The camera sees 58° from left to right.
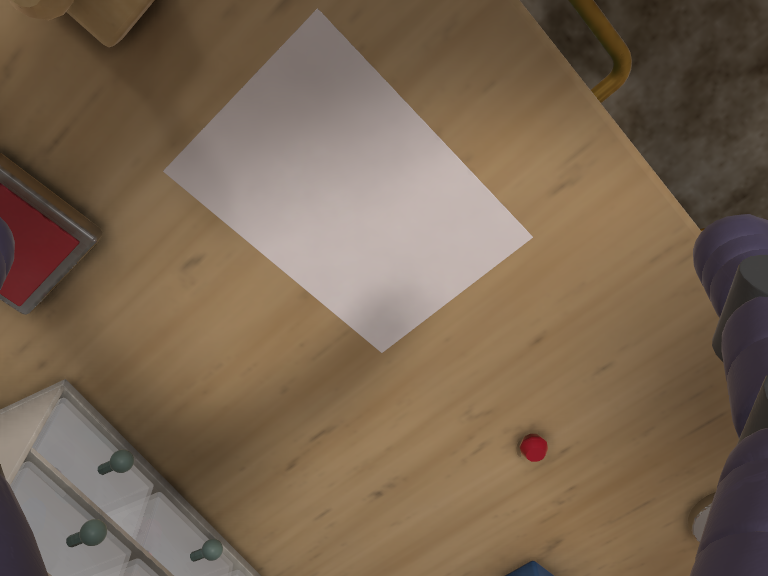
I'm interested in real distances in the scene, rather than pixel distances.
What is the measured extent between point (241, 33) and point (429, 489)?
0.971ft

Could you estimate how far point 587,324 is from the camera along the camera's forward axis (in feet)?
1.25

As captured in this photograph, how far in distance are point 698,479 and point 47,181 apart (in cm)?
41.8

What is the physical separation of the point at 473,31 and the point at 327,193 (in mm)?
99

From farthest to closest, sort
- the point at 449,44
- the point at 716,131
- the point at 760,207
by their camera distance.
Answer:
1. the point at 760,207
2. the point at 716,131
3. the point at 449,44

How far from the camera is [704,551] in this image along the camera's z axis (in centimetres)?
7.5

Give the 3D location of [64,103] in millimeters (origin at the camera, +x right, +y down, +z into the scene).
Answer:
(-142, -82, 310)

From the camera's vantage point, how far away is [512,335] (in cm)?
38.3

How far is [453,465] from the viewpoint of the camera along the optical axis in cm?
43.6

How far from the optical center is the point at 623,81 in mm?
388

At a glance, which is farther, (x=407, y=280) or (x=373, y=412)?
(x=373, y=412)

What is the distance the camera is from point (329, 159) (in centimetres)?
32.6

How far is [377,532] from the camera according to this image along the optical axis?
18.45 inches

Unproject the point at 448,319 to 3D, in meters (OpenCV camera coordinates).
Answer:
(0.035, 0.017, 0.377)

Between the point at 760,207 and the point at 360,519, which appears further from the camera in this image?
the point at 760,207

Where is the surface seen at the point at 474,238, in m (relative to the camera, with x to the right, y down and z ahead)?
(0.045, -0.025, 0.350)

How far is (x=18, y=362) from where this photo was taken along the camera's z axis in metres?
0.39

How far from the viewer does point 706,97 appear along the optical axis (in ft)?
3.57

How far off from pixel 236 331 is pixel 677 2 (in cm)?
92.3

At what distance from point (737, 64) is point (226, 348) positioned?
1.00m

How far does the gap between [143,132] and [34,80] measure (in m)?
0.05

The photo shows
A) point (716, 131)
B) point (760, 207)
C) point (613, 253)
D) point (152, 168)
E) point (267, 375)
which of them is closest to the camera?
point (152, 168)

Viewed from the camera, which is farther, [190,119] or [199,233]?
[199,233]
